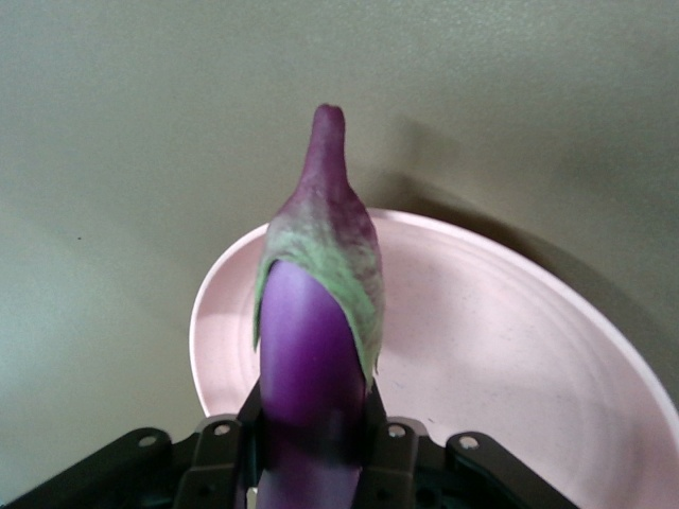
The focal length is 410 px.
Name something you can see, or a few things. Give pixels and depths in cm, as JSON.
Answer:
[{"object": "eggplant", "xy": [314, 360], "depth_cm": 10.5}]

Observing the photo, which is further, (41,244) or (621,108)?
(41,244)

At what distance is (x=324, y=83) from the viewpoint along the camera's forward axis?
0.469 feet

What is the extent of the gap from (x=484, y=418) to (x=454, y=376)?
2.1 centimetres

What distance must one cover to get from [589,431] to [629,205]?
79 mm

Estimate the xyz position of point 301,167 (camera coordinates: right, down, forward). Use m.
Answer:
(-0.016, -0.036, 0.160)

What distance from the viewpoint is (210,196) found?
187mm

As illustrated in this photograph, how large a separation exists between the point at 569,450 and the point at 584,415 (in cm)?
1.8

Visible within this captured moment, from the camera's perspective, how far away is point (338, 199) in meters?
0.10

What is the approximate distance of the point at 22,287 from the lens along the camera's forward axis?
0.31 meters

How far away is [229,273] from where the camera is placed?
16.8cm

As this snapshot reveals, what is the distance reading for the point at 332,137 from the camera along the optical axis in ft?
0.35

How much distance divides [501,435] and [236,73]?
0.17 meters

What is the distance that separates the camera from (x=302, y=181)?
0.11 meters

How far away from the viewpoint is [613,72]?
10.7cm

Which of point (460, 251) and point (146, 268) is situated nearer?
point (460, 251)

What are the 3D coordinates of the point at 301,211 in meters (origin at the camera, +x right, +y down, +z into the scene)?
(-0.010, -0.012, 0.102)

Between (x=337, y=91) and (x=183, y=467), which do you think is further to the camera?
(x=337, y=91)
